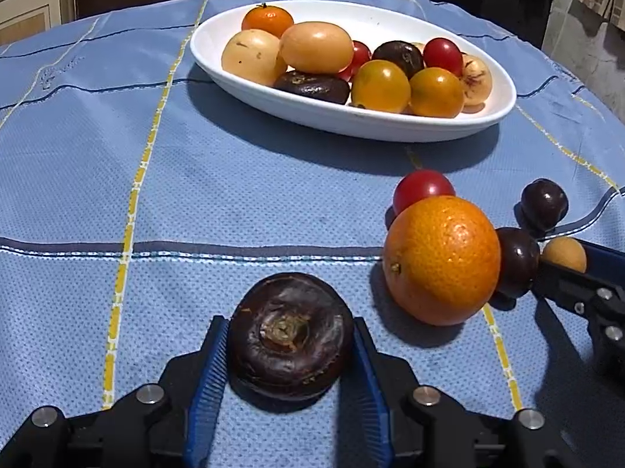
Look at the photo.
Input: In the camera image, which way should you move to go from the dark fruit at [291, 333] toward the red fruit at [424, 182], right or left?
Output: right
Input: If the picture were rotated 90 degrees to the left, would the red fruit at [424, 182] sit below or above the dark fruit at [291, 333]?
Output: above
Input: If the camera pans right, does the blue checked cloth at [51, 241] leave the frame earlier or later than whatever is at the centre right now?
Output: earlier
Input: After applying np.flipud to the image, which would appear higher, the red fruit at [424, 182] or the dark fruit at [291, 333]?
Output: the dark fruit
